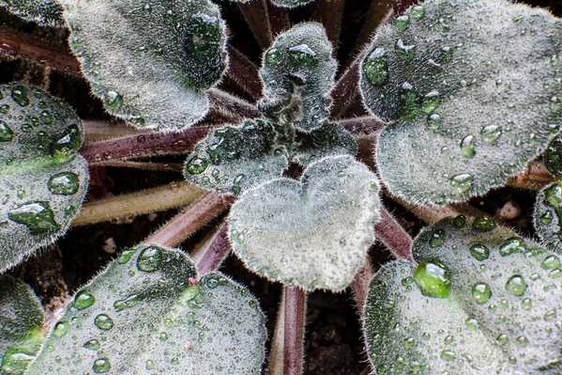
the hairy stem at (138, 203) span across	0.004 m
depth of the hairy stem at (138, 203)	0.195 m
